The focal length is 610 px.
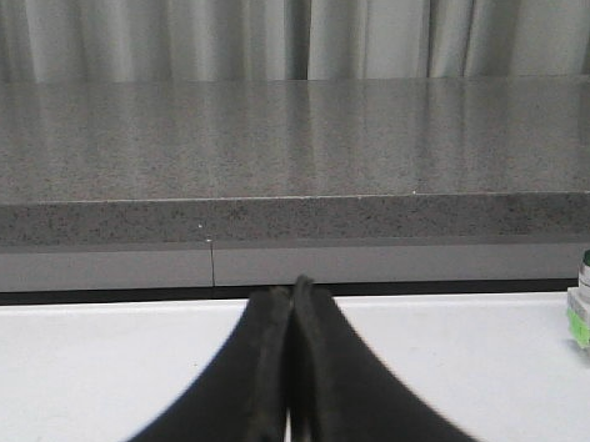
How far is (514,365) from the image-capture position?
1.504ft

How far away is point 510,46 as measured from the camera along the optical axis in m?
1.146

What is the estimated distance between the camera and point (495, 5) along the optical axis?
107.3 cm

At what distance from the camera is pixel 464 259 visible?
0.553 m

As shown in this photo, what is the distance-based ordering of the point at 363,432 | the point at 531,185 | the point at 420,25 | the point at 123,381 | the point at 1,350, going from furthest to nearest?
the point at 420,25 → the point at 531,185 → the point at 1,350 → the point at 123,381 → the point at 363,432

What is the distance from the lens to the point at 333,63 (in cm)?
109.9

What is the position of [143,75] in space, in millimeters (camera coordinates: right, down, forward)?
(-277, -265, 1103)

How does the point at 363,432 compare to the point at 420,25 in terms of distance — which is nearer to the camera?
the point at 363,432

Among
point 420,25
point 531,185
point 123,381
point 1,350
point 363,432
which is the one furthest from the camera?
point 420,25

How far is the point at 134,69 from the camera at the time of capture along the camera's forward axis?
3.583ft

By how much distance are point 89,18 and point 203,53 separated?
0.692ft

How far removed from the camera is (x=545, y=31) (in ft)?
3.704

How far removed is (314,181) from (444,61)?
641mm

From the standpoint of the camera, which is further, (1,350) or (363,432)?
(1,350)

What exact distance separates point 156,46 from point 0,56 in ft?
0.960

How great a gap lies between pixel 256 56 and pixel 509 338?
0.773m

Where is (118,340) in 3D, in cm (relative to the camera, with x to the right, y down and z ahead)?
(-14.1, 9.5, 49.6)

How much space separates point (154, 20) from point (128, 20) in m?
0.048

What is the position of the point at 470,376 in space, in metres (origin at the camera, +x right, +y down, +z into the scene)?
(0.125, 0.111, 0.447)

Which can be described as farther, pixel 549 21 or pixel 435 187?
pixel 549 21

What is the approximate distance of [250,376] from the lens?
87 millimetres

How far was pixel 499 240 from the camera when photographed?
1.763 feet

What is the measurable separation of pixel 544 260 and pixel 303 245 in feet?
0.707
